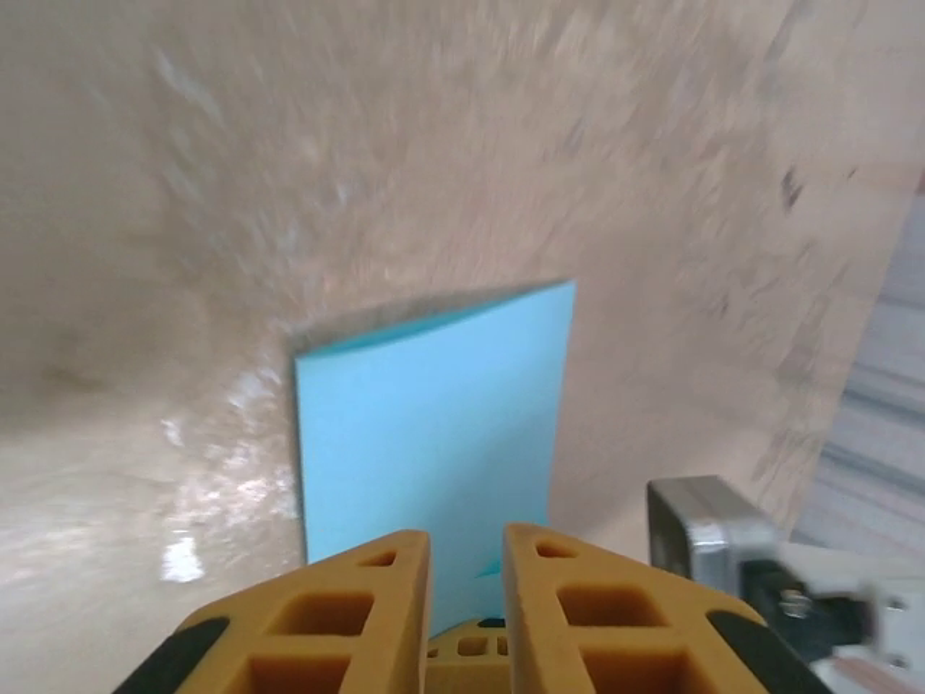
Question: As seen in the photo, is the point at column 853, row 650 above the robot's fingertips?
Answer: No.

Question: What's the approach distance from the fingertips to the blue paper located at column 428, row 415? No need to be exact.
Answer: About 6cm.

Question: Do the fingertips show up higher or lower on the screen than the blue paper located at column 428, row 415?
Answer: Lower.

